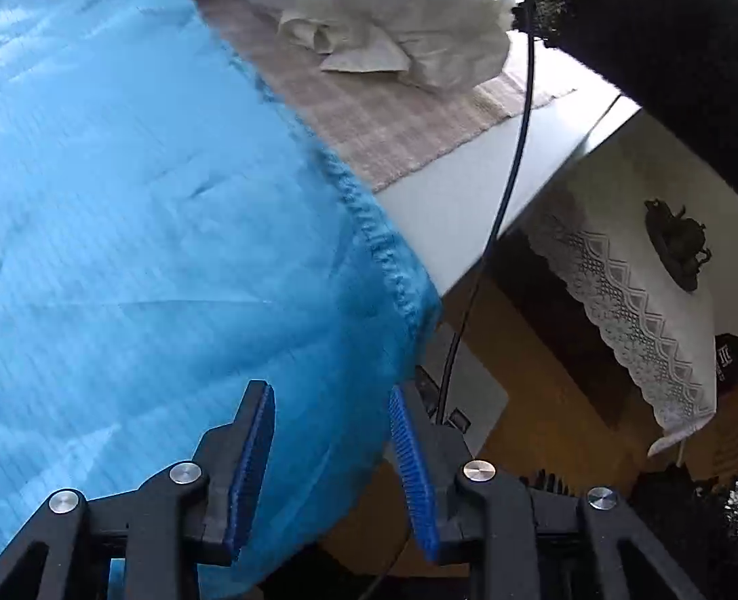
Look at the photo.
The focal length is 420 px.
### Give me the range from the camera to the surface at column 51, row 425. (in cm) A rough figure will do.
I'd estimate 11 centimeters.

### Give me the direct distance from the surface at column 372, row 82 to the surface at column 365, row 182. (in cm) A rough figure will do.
Looks like 13 centimeters.

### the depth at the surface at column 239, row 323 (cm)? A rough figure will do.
It's 15 centimeters away.

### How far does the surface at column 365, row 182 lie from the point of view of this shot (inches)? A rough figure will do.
10 inches, roughly.

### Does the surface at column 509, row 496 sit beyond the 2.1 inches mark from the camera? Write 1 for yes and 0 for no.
1

